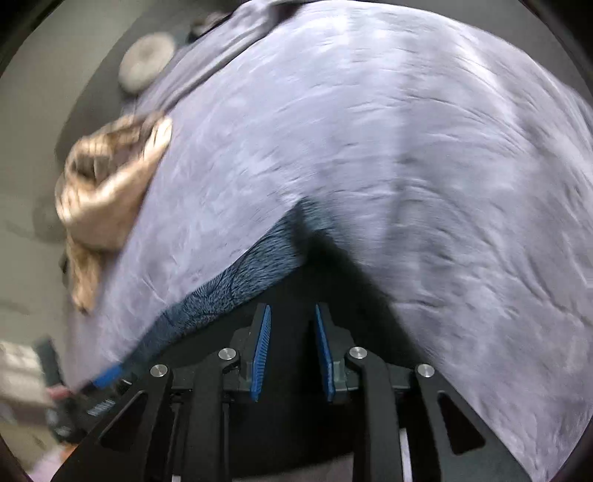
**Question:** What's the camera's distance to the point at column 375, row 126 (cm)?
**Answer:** 14.3cm from the camera.

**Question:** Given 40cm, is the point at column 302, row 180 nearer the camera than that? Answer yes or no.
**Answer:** Yes

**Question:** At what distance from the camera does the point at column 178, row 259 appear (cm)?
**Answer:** 20.4cm or so.

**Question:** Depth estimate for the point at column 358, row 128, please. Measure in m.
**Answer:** Roughly 0.149m.

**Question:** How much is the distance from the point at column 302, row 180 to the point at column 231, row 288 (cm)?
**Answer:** Roughly 9.4cm.

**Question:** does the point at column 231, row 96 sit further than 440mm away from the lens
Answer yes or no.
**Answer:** No

